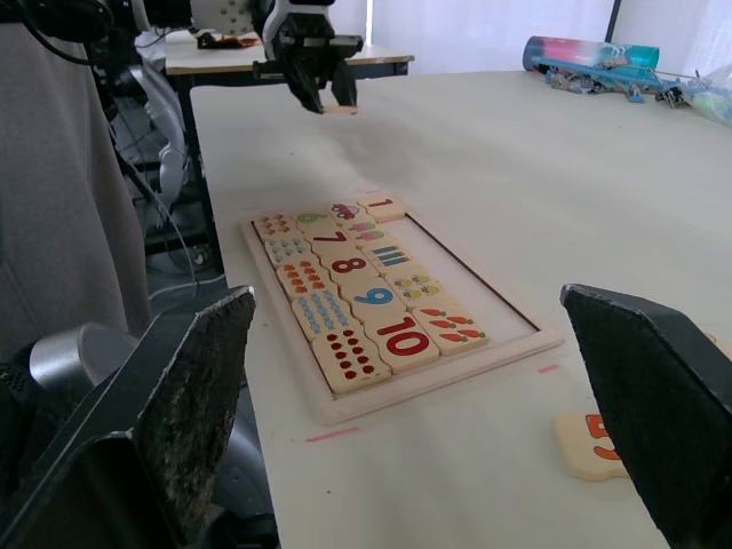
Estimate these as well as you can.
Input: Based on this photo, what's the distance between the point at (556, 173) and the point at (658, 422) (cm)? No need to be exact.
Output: Close to 39cm.
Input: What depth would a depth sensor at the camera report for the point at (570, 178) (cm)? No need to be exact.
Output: Maybe 41cm.
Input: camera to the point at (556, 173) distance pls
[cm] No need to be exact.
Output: Its depth is about 42cm.
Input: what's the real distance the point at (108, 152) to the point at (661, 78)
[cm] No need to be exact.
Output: Looks like 86cm.
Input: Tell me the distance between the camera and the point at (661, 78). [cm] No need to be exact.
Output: I'd estimate 73cm.
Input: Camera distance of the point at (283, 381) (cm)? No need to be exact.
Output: Roughly 20cm.
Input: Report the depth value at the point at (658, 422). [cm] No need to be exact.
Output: That's 7cm.
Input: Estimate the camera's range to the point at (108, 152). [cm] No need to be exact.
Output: Maybe 59cm.
